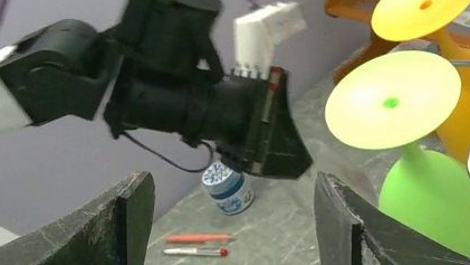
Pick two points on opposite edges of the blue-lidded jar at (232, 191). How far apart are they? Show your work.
Real size ≈ 9.1 cm
Edges: (212, 164), (245, 209)
Apparent size = √((245 - 212)² + (209 - 164)²) = 56 px
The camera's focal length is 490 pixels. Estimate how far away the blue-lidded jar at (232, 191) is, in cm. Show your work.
Distance from the camera = focal length · real size / apparent size = 490 · 9.1 / 56 = 79.6 cm
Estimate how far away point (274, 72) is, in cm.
42.2
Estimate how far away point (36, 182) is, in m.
0.780
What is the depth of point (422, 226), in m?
0.307
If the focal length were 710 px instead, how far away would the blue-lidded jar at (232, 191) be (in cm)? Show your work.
Distance from the camera = focal length · real size / apparent size = 710 · 9.1 / 56 = 115.4 cm
